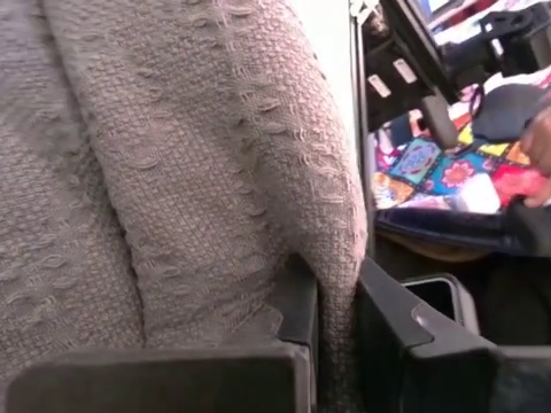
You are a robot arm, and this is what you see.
[INFO] depth reading for the spot at pixel x=194, y=141 (mm): 100
[INFO] the spot at pixel x=235, y=225 depth from viewpoint (mm): 99
[INFO] closest to lens, the spot at pixel x=414, y=308 or the spot at pixel x=237, y=213: spot at pixel x=414, y=308
[INFO] measured distance the spot at pixel x=194, y=141 to the spot at pixel x=394, y=384 (mm): 74
[INFO] farther one between the spot at pixel x=342, y=336 and the spot at pixel x=408, y=361: spot at pixel x=342, y=336
[INFO] camera range to the spot at pixel x=394, y=384 (mm): 68
[INFO] the spot at pixel x=342, y=336 to the spot at pixel x=414, y=308 dist (mm): 21
